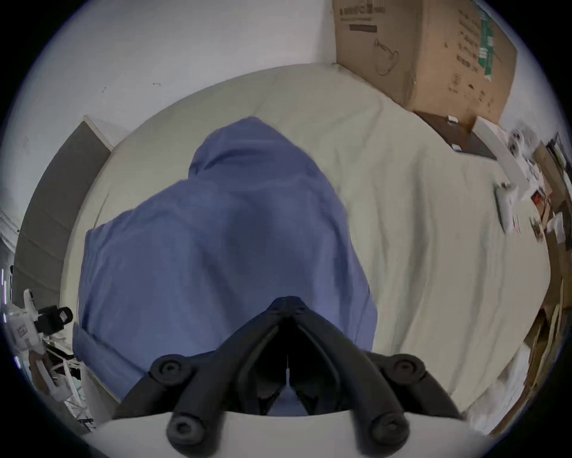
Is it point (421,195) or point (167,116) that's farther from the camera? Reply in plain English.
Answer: Probably point (167,116).
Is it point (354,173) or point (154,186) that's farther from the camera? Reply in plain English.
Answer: Probably point (154,186).
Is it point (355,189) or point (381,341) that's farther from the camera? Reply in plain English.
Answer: Probably point (355,189).
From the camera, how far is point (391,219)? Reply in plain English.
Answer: Its depth is about 17.2cm.
